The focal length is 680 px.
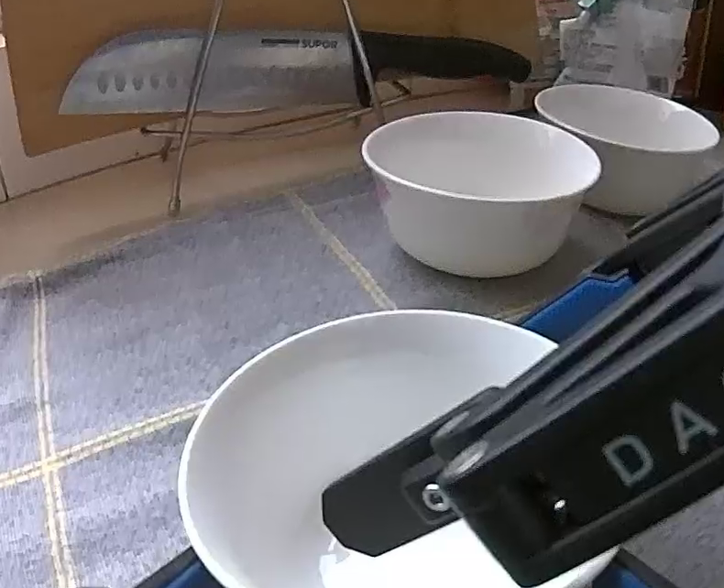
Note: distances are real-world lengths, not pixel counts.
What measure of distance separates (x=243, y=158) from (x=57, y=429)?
25.5 centimetres

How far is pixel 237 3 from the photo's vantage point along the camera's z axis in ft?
1.24

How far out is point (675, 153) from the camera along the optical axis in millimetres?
329

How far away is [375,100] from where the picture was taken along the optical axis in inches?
16.50

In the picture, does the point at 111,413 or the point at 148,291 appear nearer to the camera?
the point at 111,413

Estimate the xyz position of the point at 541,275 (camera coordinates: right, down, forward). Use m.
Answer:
(0.087, -0.010, 0.329)

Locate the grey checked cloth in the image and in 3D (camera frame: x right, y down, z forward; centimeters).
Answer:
(52, 364), at (-13.8, 2.8, 28.3)

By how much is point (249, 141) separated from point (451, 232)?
0.24 m

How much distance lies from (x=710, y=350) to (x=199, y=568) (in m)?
0.10

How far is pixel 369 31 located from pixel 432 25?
0.05 m

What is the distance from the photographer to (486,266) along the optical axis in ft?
1.00

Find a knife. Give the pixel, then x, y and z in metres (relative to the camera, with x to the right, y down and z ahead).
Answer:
(272, 71), at (-0.054, -0.134, 0.394)

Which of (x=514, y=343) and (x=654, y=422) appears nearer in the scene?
(x=654, y=422)

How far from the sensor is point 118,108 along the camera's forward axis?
1.201ft

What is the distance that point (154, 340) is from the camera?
293 millimetres

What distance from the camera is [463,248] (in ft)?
0.97

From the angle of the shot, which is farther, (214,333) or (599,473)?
(214,333)

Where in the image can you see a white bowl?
(360, 449)

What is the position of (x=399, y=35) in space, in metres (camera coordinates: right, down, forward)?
(0.021, -0.165, 0.412)

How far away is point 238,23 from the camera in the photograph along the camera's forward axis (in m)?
0.38
